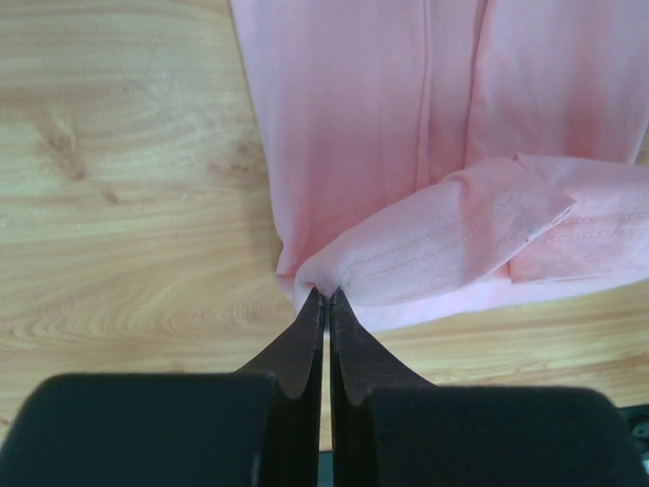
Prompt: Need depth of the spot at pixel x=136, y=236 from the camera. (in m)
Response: 0.243

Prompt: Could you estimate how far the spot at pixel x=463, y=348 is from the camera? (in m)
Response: 0.326

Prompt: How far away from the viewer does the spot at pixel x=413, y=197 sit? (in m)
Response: 0.171

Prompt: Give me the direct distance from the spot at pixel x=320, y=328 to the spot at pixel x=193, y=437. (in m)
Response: 0.076

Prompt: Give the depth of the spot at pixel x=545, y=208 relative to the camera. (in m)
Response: 0.156

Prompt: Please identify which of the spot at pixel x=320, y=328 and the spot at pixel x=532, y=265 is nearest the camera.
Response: spot at pixel x=320, y=328

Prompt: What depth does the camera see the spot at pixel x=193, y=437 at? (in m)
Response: 0.031

